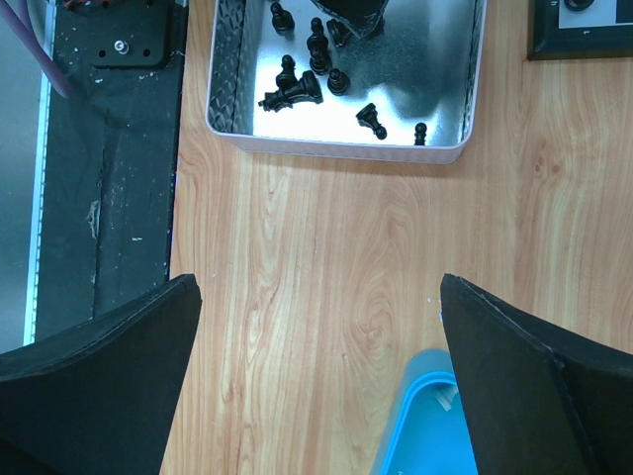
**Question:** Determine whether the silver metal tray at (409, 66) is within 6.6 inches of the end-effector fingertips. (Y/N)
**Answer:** N

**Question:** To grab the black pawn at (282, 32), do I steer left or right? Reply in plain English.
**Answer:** Compared with the jaws, the black pawn at (282, 32) is off to the left.

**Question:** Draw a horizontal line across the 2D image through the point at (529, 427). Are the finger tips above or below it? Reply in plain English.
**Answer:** The finger tips appear above the point at (529, 427) in the 2D image.

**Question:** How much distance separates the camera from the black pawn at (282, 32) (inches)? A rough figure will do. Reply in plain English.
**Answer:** The black pawn at (282, 32) lies at roughly 13 inches from the camera.

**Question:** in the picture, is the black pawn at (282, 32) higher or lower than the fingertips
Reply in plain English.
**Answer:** In the picture, the black pawn at (282, 32) appears higher than the fingertips.

